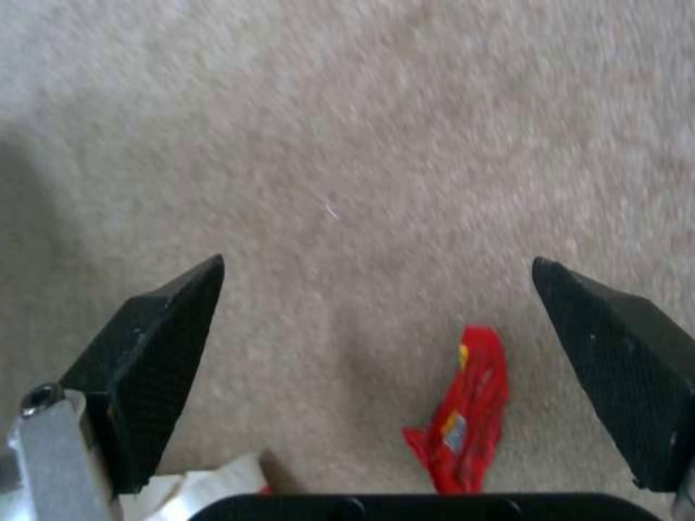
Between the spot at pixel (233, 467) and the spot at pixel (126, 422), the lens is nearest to the spot at pixel (126, 422).
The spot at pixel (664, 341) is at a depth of 7.7 cm.
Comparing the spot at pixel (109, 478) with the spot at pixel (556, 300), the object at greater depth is the spot at pixel (556, 300).
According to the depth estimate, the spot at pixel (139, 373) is 7.6 cm from the camera.
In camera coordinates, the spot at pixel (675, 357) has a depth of 7.3 cm.
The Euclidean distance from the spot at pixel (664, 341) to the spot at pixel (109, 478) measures 12.0 cm.
